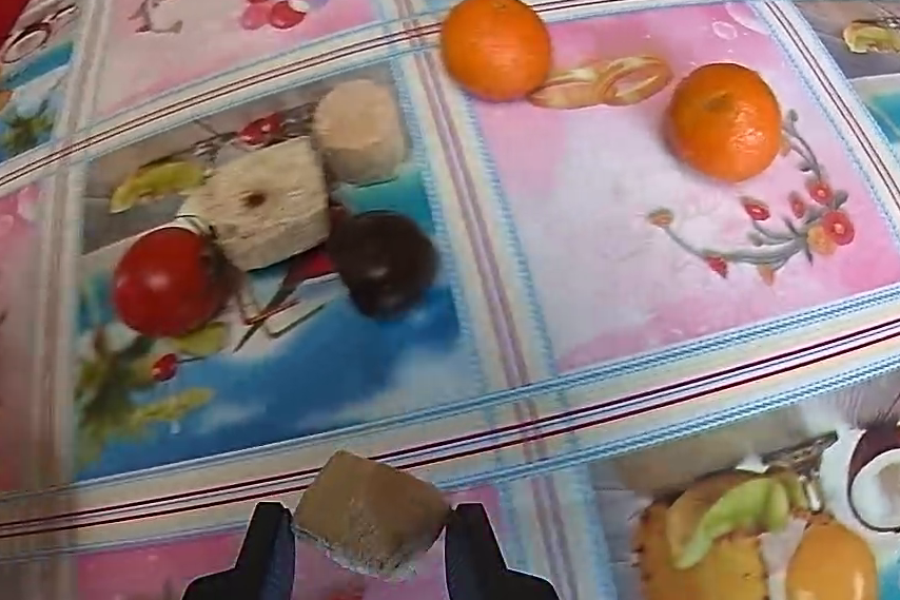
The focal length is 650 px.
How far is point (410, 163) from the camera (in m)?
0.20
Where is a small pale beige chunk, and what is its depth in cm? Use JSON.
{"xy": [262, 202], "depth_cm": 16.4}
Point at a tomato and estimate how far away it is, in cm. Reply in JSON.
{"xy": [169, 279], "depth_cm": 17.4}
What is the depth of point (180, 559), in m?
0.17
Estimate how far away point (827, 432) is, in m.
0.14
